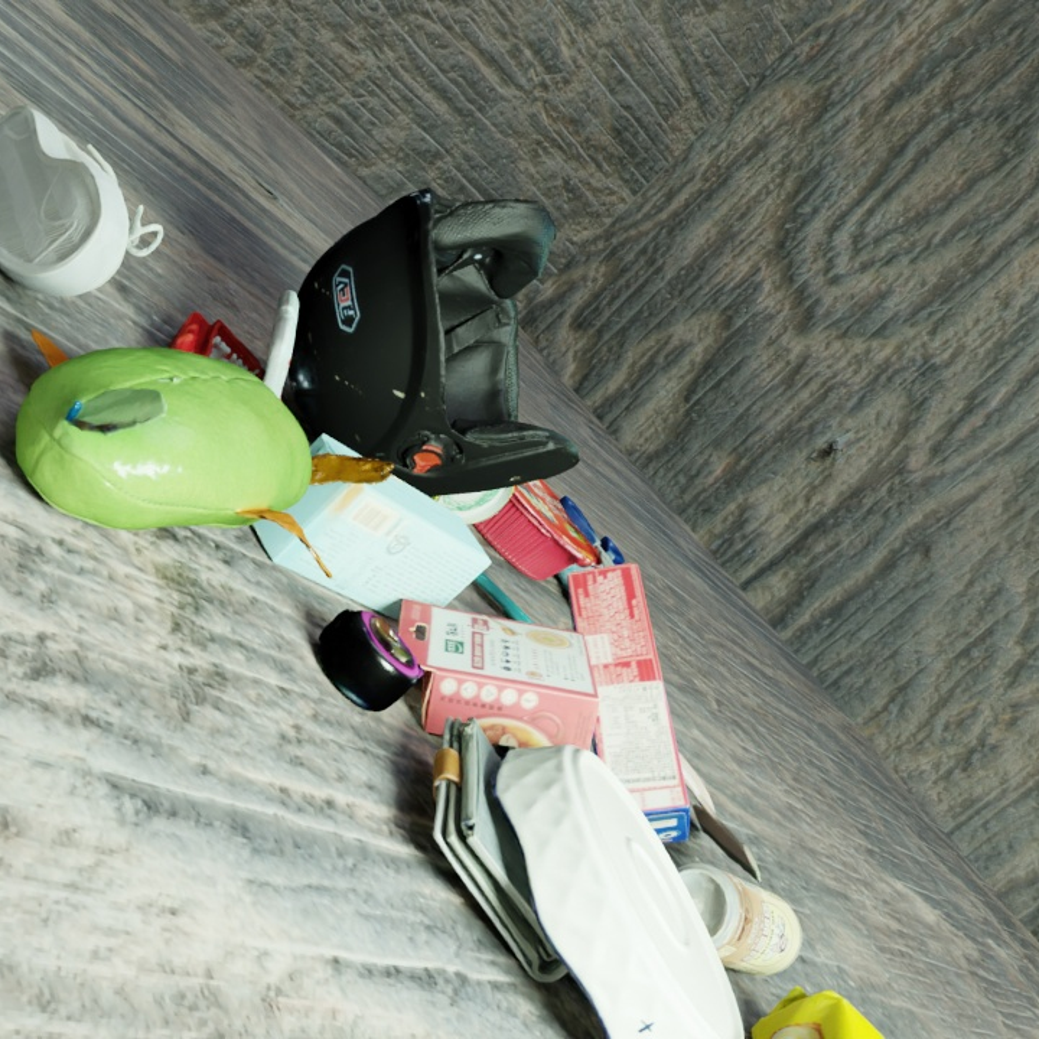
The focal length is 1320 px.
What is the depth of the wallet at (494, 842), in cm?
71.1
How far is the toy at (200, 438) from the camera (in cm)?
71.0
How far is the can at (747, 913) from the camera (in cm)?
89.5
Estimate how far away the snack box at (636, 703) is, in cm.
95.3
